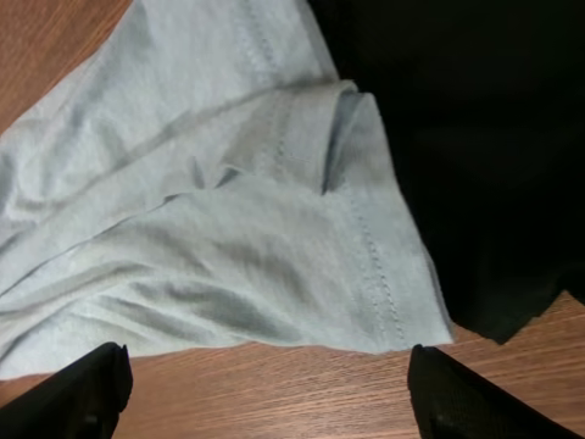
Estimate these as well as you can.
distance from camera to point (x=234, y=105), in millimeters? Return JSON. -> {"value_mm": 159}
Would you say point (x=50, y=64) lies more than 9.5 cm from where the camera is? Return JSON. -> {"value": true}
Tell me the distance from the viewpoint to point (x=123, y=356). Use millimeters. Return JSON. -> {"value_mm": 93}
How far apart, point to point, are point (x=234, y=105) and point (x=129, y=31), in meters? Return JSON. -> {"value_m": 0.068}
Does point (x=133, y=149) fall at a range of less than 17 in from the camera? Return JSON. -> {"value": true}
